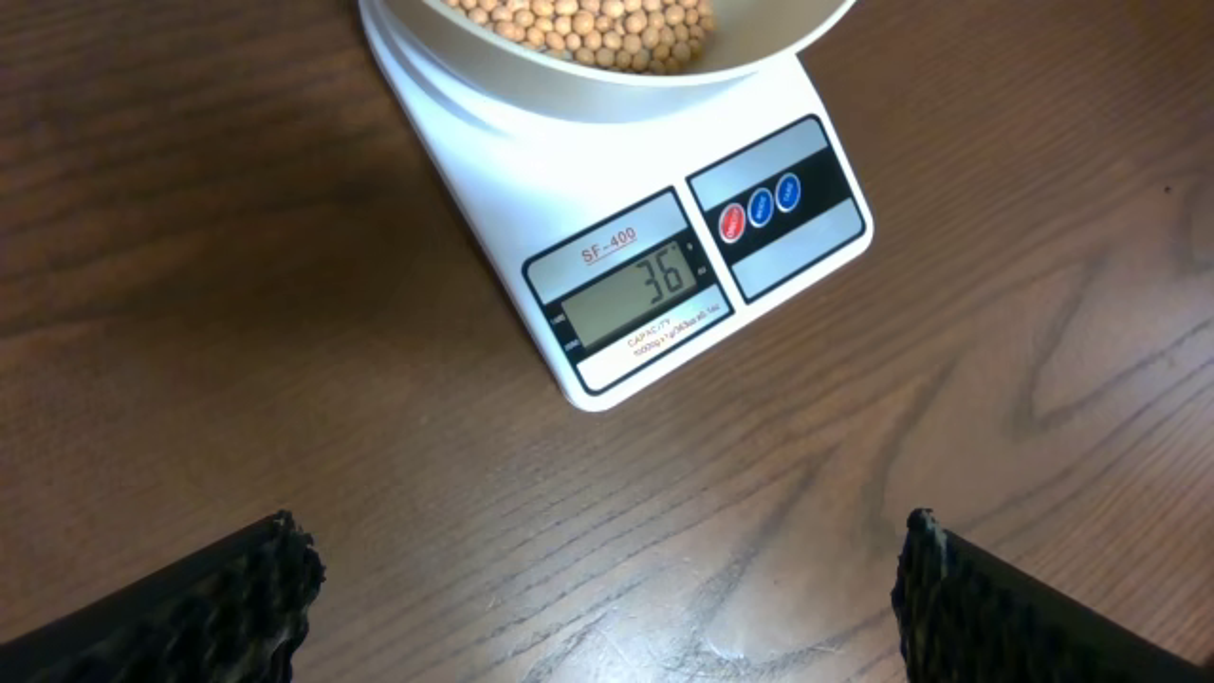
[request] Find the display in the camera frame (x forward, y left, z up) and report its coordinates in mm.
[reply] (231, -16, 23)
